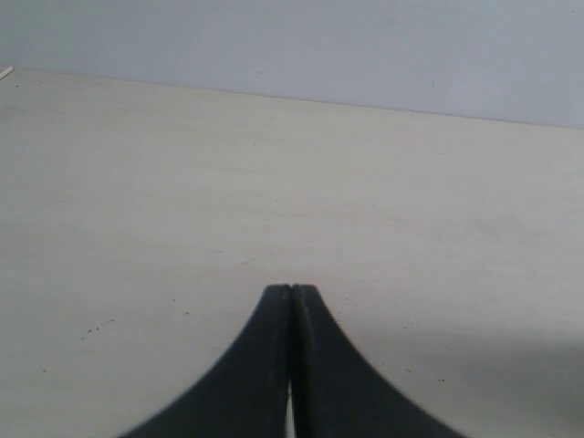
- Compared to pixel (359, 344), how much farther from the lens is pixel (95, 210) (cm)? Leave out the unit.
= 8.6
- What's the z-distance of pixel (24, 70) from the camera (cm)? Leave out the unit.
= 63.9
- In the actual world, pixel (446, 200) is how far from pixel (24, 70) (cm)? Leave out the unit.
= 59.4
- What's the depth of pixel (418, 192) in this frame (cm)? Leave out the unit.
= 50.1
- which of pixel (264, 376) and pixel (446, 200) does the camera see from farther away
= pixel (446, 200)
